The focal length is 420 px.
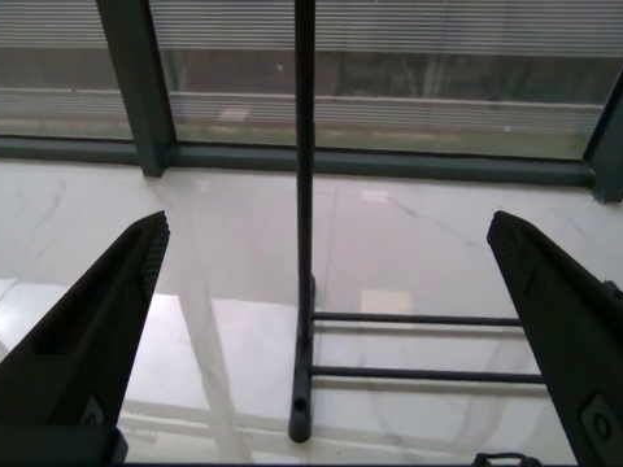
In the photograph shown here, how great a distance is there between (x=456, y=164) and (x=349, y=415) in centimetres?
95.0

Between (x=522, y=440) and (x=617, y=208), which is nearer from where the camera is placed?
(x=522, y=440)

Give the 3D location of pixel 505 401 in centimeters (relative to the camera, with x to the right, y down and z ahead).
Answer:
(38.1, 33.1, 84.4)

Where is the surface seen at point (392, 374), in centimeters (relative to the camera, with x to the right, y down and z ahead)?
(16.4, 28.6, 86.2)

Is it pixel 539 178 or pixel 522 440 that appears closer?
pixel 522 440

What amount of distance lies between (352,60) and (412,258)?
0.65 metres

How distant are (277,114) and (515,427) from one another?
3.693 ft

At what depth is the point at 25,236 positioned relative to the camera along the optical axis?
119.4 cm

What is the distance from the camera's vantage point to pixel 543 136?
1.43 metres

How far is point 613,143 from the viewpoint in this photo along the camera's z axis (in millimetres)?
1333

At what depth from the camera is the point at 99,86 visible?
1.42 m

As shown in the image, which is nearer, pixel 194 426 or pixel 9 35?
pixel 194 426

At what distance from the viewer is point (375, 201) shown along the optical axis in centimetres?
137.7

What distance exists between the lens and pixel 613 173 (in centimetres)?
133.3

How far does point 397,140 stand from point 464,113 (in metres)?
0.22

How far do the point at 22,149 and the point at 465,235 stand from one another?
156.4cm

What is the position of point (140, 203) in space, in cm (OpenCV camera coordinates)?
(-55.2, -9.8, 134.5)

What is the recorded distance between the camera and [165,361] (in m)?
0.89

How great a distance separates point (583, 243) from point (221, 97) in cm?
119.9

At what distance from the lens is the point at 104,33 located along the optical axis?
1309mm

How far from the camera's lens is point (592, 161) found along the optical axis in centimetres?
142.3
